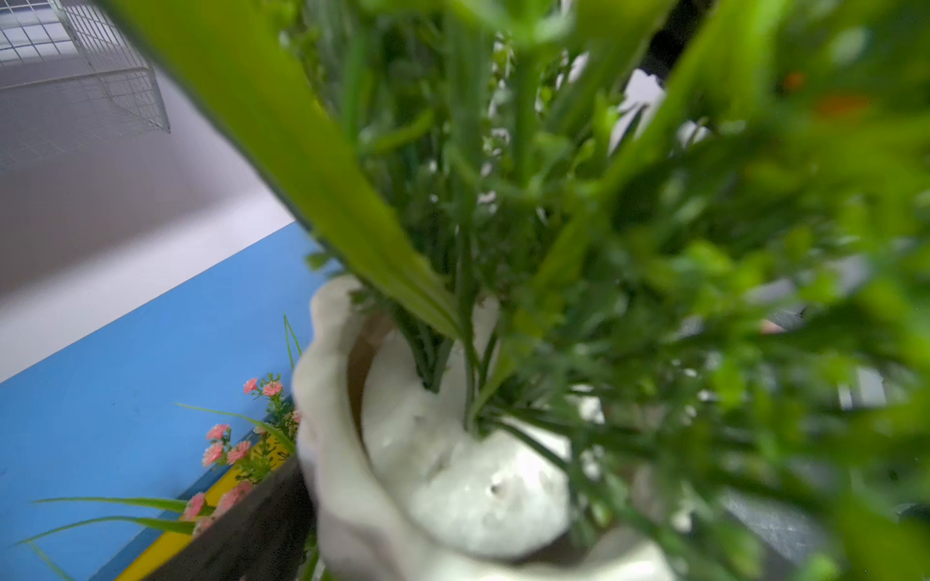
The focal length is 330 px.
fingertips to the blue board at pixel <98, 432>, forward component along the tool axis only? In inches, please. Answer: 3.4 in.
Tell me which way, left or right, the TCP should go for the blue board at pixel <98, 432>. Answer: Left.
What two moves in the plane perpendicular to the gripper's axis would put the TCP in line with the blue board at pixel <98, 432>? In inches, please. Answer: 9.4 in left; 3.4 in down.
